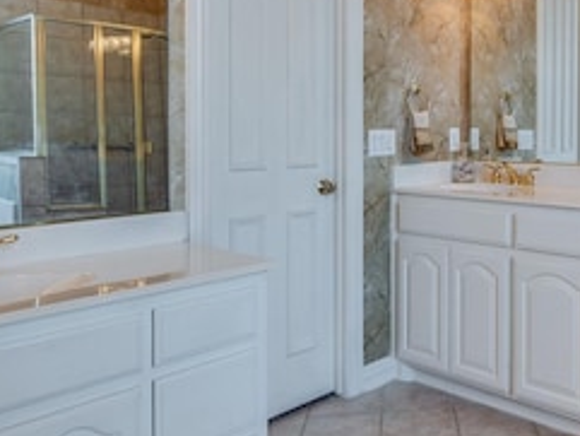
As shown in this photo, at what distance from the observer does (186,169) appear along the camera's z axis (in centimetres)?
226

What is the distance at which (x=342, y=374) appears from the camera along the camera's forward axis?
282 cm

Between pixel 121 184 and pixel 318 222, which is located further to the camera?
pixel 318 222

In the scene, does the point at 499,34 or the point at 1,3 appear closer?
the point at 1,3

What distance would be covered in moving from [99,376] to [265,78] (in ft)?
4.16

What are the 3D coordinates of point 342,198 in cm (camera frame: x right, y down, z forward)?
(24, -9, 272)

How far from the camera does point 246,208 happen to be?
98.6 inches

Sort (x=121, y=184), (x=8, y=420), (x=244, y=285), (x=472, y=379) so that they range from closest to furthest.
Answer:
(x=8, y=420) < (x=244, y=285) < (x=121, y=184) < (x=472, y=379)

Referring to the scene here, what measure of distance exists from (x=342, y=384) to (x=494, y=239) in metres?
0.92

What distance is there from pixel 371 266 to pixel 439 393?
614 mm

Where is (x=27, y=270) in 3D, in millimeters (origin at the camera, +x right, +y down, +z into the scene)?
(-630, 115, 1936)

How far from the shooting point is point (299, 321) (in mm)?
2720

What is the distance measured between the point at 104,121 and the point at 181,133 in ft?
0.79

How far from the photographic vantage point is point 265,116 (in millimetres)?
2509

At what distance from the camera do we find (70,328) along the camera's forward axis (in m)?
1.56

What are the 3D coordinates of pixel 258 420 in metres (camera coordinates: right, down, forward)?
(-0.05, 0.53, 1.88)

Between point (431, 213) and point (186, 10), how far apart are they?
1231 mm

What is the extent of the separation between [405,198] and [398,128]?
33 cm

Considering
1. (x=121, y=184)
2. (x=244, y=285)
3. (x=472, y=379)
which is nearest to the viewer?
(x=244, y=285)

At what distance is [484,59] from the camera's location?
9.65 ft

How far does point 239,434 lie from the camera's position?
6.06 ft

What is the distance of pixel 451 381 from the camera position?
2.72m

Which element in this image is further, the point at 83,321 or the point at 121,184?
the point at 121,184
